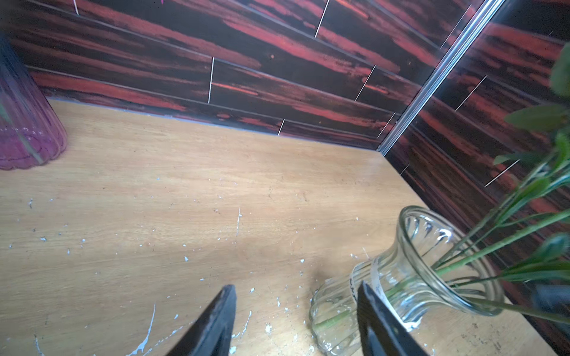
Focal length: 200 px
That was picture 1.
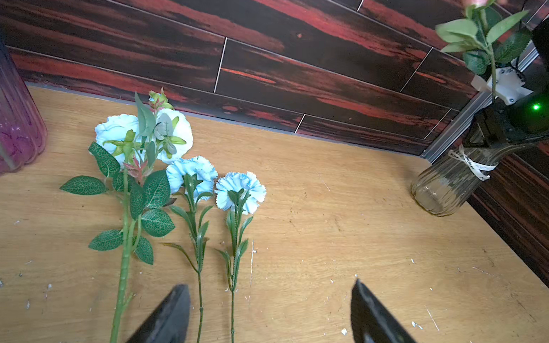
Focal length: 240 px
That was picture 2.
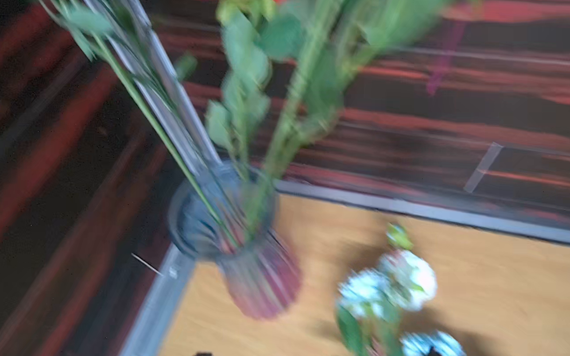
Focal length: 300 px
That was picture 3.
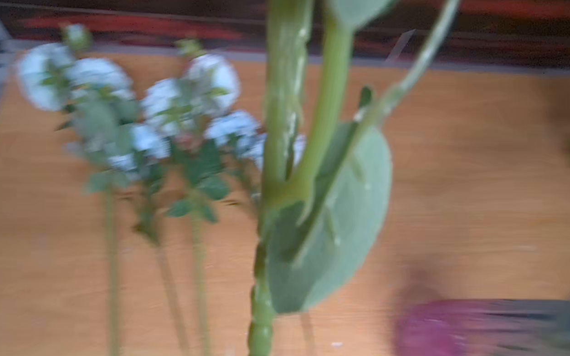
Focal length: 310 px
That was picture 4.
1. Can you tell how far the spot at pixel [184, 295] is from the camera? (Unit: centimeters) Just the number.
33.2
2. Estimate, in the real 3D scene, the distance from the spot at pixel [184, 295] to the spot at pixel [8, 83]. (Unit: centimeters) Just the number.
39.9
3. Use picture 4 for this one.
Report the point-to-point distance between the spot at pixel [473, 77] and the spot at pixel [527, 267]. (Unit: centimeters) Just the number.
31.5
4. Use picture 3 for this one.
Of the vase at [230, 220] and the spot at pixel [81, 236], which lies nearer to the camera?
vase at [230, 220]
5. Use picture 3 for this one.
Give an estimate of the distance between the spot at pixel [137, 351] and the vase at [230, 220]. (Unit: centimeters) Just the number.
28.9
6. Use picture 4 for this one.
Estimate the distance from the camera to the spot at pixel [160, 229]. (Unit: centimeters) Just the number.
36.1
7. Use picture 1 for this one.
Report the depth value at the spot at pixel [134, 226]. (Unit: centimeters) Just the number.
29.5
